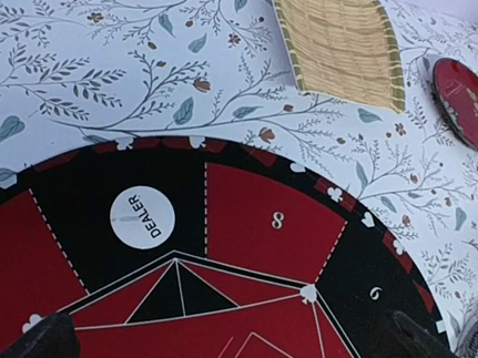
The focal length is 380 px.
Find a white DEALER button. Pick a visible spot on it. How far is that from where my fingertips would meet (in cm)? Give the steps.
Where the fingertips would meet: at (226, 338), depth ≈ 9.4 cm
White DEALER button: at (142, 217), depth ≈ 26.4 cm
Ahead = object depth - fingertip depth = 26.4 - 9.4 = 17.0 cm
Right of the fingertips ≈ -6.0 cm
Down from the fingertips ≈ -0.1 cm
Distance = √(ahead² + right² + down²) = √(17.0² + (-6.0)² + (-0.1)²) = 18.0 cm
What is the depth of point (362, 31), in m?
0.435
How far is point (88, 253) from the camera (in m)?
0.243
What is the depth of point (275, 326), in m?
0.257
